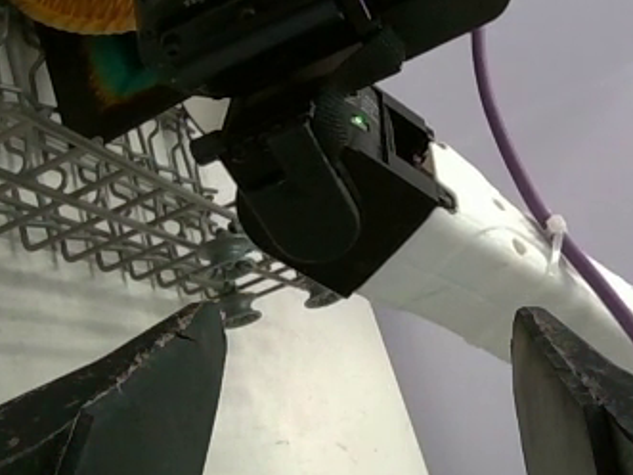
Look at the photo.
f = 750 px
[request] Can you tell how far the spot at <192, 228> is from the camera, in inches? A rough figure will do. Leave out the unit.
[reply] 22
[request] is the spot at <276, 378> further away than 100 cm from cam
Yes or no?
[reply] No.
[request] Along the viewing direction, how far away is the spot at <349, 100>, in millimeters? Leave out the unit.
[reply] 273
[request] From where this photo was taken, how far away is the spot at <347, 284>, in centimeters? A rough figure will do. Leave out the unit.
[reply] 29
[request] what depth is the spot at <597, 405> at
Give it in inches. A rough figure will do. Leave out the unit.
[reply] 3
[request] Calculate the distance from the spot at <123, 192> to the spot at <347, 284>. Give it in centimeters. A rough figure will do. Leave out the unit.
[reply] 25
